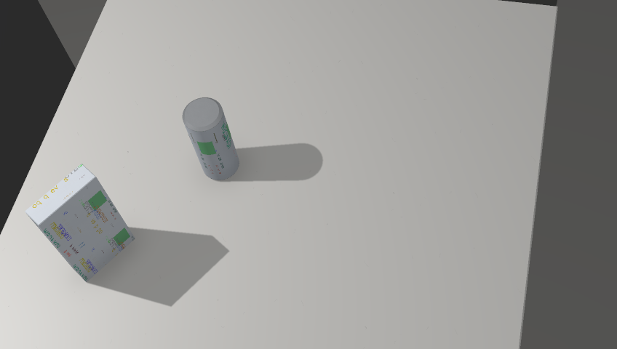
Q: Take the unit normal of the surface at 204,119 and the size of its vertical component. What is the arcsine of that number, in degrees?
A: 90°
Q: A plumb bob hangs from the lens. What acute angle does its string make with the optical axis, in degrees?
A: 31°
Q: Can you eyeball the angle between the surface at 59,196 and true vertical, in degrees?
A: 90°
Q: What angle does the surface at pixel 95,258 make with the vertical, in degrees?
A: 0°
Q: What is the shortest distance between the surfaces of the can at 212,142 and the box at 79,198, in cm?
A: 13.2 centimeters
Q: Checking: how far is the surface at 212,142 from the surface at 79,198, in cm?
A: 18.8 centimeters
